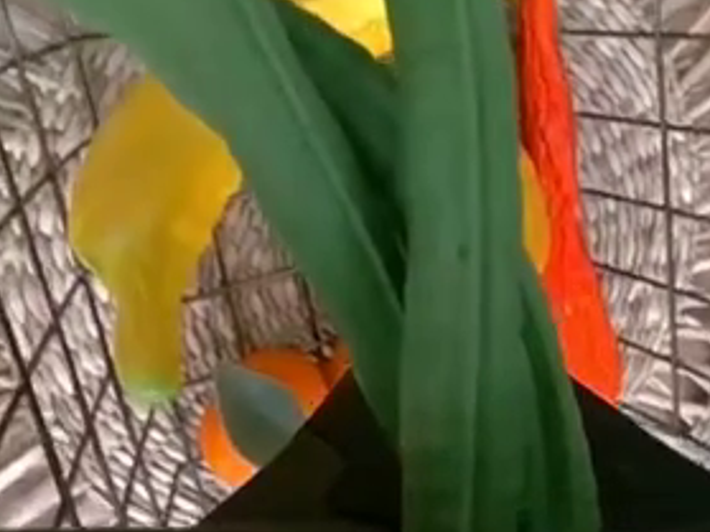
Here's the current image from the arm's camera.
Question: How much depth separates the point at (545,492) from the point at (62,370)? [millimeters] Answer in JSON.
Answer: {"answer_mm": 198}

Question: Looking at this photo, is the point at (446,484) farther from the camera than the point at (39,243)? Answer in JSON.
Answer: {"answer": false}

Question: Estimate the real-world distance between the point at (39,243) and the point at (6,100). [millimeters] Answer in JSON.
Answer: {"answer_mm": 44}

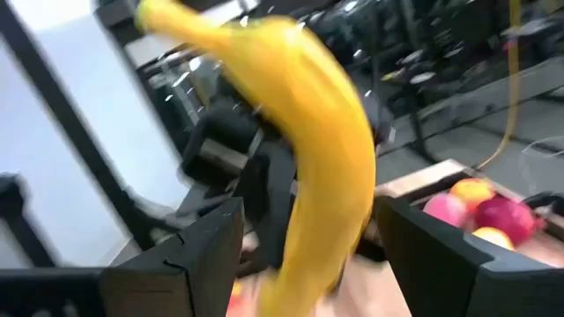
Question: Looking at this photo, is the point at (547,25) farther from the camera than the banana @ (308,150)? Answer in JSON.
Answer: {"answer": true}

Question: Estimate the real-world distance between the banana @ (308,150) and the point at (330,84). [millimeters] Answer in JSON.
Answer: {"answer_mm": 24}

